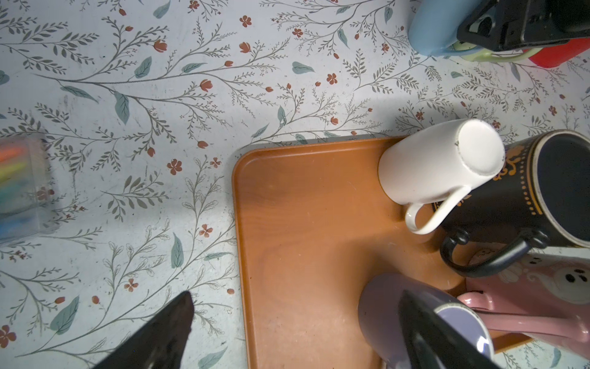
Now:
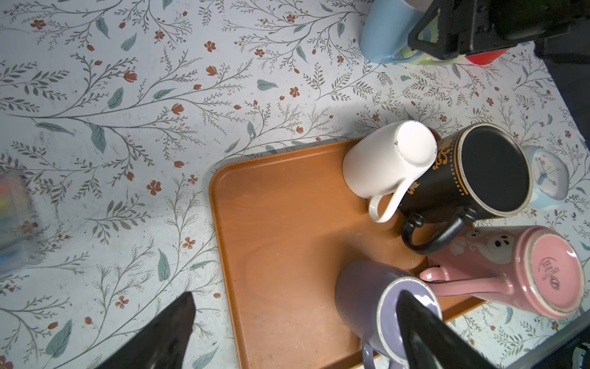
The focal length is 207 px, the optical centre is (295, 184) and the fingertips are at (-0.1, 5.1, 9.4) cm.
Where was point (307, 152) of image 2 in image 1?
[341, 145]
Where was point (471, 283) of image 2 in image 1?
[527, 321]
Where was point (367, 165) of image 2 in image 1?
[412, 167]
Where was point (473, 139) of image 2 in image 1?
[551, 148]
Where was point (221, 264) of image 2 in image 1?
[238, 257]
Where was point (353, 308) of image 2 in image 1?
[379, 326]
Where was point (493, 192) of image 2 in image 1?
[570, 216]
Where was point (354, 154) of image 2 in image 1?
[394, 153]
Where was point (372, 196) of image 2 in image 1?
[411, 202]
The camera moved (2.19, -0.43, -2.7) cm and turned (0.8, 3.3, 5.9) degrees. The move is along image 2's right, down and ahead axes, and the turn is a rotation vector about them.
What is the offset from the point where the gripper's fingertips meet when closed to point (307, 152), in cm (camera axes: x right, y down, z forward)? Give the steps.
Same point in image 1: (341, 145)
Lens distortion: small
With the camera's turn undone = (341, 145) rotated by (-0.8, -3.3, -5.9) degrees = (325, 145)
Shift in x = 325 - 307 = 18 px
Pixels from centre = 325 - 295 = 30 px
Depth = (focal length * move right - pixels from centre * move ahead) / shift = (207 * 2.19 - 30 * (-2.7)) / 18 = (453.33 - (-81)) / 18 = 534.33 / 18 = 29.7 cm
Right of the camera: about 1.8 cm
Down from the camera: about -4.4 cm
From the fingertips = (right, down, depth) - fingertips = (1.8, -4.4, 29.7) - (-0.1, 5.1, 9.4) = (1.9, -9.5, 20.3) cm
Between the fingers? no
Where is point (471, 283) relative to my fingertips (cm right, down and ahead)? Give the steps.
Same point in image 1: (527, 321)
Lens distortion: small
With the camera's turn undone = (527, 321) rotated by (-0.8, -3.3, -5.9) degrees = (515, 294)
Shift in x = 515 - 471 = 44 px
Pixels from centre = 515 - 295 = 220 px
Depth = (focal length * move right - pixels from centre * move ahead) / shift = (207 * 2.19 - 220 * (-2.7)) / 44 = (453.33 - (-594)) / 44 = 1047.33 / 44 = 23.8 cm
Right of the camera: about 20.3 cm
Down from the camera: about 10.7 cm
From the fingertips = (right, down, depth) - fingertips = (20.3, 10.7, 23.8) - (-0.1, 5.1, 9.4) = (20.4, 5.6, 14.4) cm
Between the fingers? no
